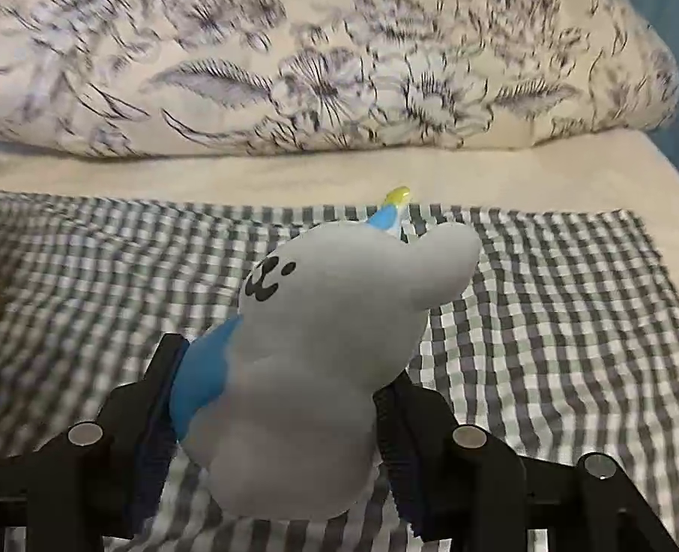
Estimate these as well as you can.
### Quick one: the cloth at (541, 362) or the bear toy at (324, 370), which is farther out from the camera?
cloth

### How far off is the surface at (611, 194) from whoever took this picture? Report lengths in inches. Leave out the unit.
17

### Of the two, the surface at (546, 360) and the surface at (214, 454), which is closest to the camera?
surface at (214, 454)

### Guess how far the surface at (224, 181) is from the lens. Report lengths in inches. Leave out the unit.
18

